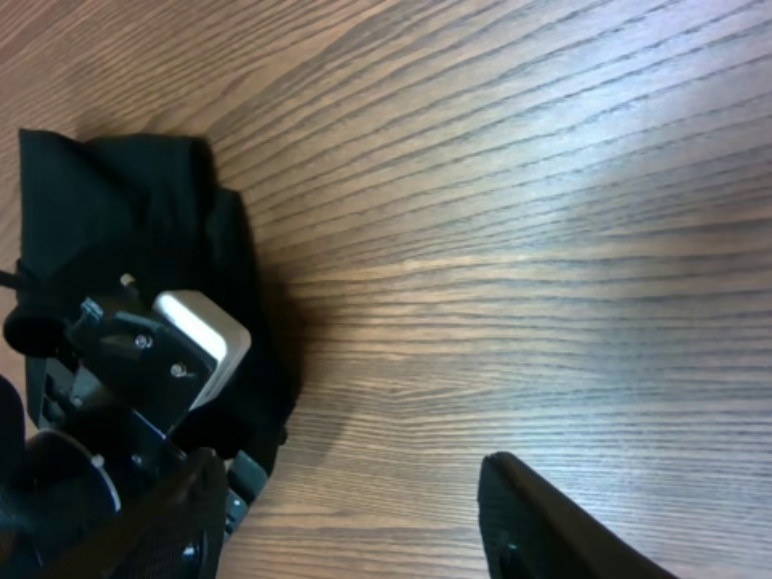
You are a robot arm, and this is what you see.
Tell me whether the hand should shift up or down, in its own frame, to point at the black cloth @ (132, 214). Down
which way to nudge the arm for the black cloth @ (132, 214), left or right Left!
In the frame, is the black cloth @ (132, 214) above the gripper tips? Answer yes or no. Yes
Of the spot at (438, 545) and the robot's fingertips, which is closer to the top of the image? The robot's fingertips
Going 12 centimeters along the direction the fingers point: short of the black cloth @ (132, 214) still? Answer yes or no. yes
